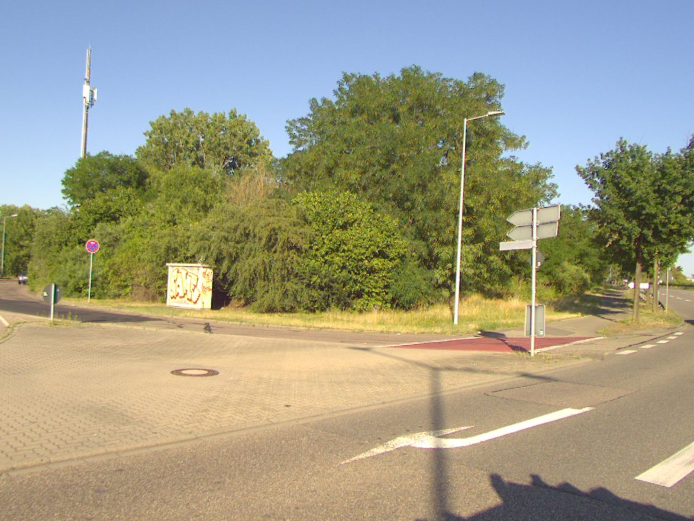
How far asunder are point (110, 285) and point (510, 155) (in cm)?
2643

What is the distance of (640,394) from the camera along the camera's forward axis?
9.30 meters

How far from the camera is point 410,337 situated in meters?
18.8

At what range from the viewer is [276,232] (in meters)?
26.1

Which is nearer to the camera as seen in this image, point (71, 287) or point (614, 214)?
point (614, 214)

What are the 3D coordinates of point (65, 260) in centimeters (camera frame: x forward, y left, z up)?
(3433, 1726, 7)

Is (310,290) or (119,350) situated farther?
(310,290)

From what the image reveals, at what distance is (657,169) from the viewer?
27.1m

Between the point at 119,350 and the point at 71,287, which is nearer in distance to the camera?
the point at 119,350

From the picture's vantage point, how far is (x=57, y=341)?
38.9 ft

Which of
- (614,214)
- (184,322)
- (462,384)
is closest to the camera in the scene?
(462,384)

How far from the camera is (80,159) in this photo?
135 feet

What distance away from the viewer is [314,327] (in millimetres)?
21975

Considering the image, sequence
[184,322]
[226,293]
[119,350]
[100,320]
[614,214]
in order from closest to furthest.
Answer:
[119,350] → [100,320] → [184,322] → [614,214] → [226,293]

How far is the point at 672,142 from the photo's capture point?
26.2m

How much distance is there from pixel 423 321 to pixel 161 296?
46.3 feet

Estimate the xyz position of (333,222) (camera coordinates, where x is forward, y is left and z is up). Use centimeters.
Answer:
(2693, 67, 163)

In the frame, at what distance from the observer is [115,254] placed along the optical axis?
31.3m

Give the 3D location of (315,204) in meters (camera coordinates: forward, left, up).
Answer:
(27.44, 1.54, 2.48)

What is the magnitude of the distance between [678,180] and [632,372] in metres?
16.9

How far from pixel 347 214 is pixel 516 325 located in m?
8.55

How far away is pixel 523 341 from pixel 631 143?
14.2m

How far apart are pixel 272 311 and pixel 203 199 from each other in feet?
43.0
